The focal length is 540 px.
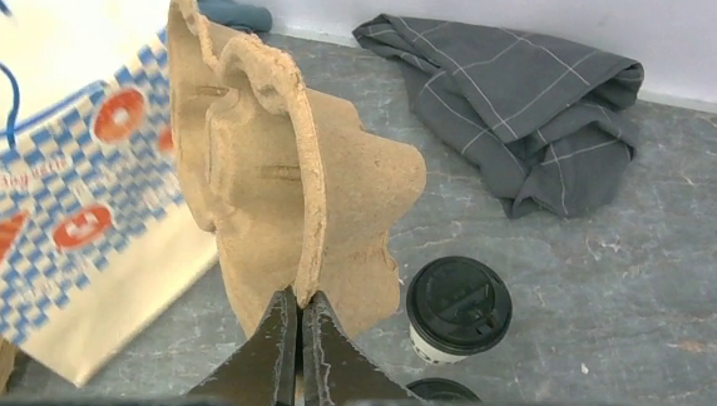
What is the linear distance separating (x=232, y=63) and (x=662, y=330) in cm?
57.6

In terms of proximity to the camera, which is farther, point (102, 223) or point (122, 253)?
point (122, 253)

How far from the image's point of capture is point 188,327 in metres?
0.568

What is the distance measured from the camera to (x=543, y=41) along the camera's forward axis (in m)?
0.684

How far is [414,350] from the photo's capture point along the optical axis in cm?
56.7

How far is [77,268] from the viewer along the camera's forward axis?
453mm

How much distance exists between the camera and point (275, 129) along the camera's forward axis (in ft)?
0.632

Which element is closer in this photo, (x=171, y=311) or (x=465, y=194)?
(x=171, y=311)

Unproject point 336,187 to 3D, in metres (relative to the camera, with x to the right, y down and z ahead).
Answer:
(-0.006, -0.004, 0.135)

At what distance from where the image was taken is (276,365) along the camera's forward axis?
8.9 cm

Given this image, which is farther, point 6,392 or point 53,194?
point 6,392

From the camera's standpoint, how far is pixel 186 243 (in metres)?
0.558

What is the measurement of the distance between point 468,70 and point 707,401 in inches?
16.99

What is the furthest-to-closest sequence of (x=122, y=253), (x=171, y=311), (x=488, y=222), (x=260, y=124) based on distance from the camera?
(x=488, y=222) → (x=171, y=311) → (x=122, y=253) → (x=260, y=124)

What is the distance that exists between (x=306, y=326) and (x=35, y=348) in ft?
1.474

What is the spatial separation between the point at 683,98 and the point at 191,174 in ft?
2.344

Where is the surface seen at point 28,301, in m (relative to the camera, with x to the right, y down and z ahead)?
(-0.276, 0.082, 0.423)

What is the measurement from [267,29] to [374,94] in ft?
0.620

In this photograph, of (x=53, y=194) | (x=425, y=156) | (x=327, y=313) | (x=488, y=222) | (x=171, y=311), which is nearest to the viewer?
(x=327, y=313)

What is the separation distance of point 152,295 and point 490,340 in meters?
0.341

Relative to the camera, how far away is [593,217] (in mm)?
654

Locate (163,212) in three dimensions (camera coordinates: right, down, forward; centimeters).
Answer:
(-18.9, 0.9, 51.0)

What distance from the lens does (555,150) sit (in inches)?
25.29
